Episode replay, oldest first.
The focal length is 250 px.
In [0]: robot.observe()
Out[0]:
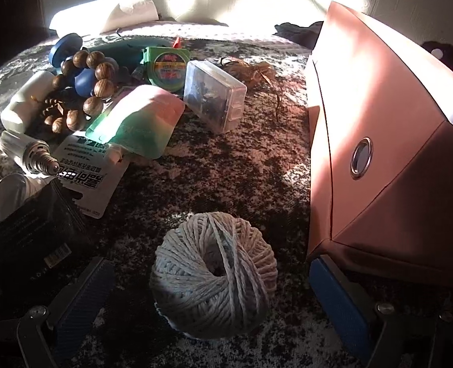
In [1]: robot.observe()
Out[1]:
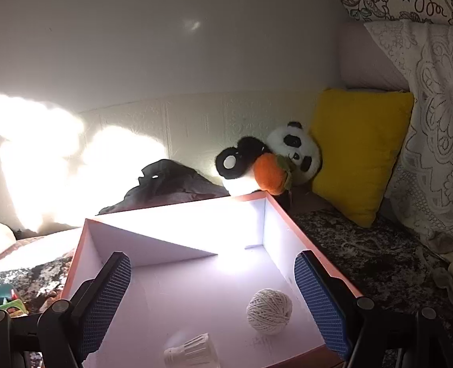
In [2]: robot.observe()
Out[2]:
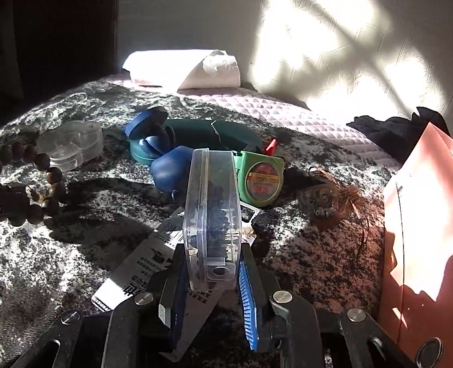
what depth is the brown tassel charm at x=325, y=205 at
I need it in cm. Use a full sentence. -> Seen from the camera, the brown tassel charm at x=325, y=205 lies at a depth of 25.8 centimetres.
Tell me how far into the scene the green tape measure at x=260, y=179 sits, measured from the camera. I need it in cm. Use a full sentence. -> Relative to the camera, the green tape measure at x=260, y=179 sits at a depth of 25.4 centimetres.
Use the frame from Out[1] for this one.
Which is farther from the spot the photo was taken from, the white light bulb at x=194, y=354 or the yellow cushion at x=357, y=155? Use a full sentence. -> Comparing the yellow cushion at x=357, y=155 and the white light bulb at x=194, y=354, the more distant object is the yellow cushion.
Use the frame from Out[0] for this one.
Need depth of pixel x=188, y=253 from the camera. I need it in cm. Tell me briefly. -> The distance from the camera to pixel x=188, y=253 is 10.4 centimetres.
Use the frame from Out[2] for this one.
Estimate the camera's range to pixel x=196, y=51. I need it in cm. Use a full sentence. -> From the look of it, pixel x=196, y=51 is 45.0 centimetres from the camera.
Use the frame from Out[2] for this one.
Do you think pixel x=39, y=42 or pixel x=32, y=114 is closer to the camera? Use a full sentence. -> Pixel x=39, y=42 and pixel x=32, y=114 differ in depth, and the closer of them is pixel x=32, y=114.
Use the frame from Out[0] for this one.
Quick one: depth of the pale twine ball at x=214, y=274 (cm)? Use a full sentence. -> The pale twine ball at x=214, y=274 lies at roughly 10.1 centimetres from the camera.
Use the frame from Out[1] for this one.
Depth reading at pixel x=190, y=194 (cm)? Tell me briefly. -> The camera sees pixel x=190, y=194 at a depth of 61.4 centimetres.
